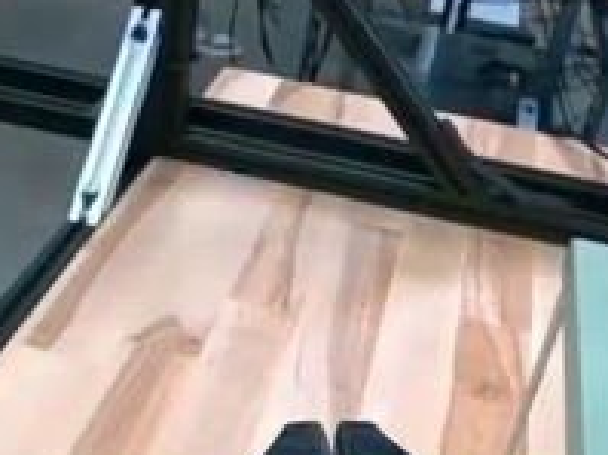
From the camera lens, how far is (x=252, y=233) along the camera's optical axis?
65.1 cm

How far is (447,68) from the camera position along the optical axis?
2.646 m

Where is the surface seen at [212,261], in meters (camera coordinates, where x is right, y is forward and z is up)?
(-0.058, 0.619, -0.021)

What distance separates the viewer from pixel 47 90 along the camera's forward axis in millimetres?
747

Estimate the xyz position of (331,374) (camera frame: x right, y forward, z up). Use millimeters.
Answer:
(14, 540, -80)

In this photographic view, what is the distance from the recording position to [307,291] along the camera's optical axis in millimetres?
605

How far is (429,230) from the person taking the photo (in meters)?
0.687

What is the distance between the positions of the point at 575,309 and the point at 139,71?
0.401 metres

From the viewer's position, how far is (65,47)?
295.6cm

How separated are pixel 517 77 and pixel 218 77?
74.25 inches

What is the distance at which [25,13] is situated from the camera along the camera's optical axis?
10.282 ft

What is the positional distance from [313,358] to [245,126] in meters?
0.253

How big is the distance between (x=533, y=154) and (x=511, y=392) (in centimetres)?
27.8

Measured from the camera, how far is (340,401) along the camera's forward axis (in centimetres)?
52.1

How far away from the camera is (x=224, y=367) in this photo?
0.531 metres

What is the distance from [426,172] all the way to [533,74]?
1965 millimetres

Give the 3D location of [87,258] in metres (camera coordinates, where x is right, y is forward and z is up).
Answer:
(-0.132, 0.601, -0.019)
